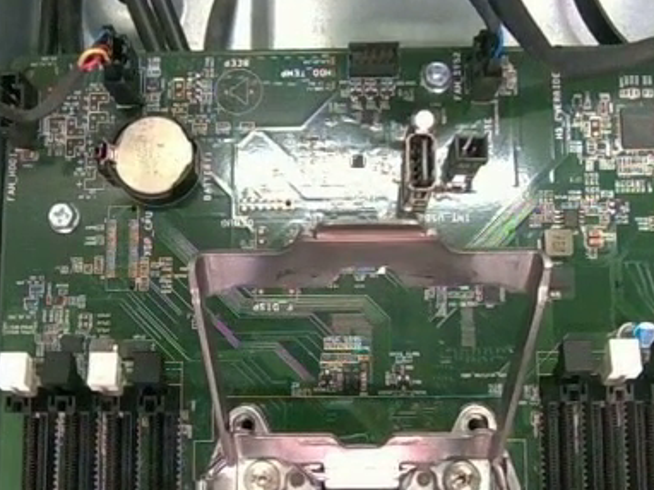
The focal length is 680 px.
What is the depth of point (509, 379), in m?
0.164
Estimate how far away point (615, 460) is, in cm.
15.9
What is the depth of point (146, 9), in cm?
18.6
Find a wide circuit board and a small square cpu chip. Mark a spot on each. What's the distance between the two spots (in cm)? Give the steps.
Wide circuit board: pixel (618, 173), depth: about 16.9 cm
Small square cpu chip: pixel (641, 120), depth: about 17.0 cm
Difference across the image: about 1.5 cm
Depth difference = 17.0 - 16.9 = 0.1 cm
Straight-line distance = sqrt(difference across the image^2 + depth difference^2) = sqrt(1.5^2 + 0.1^2) = 1.5 cm
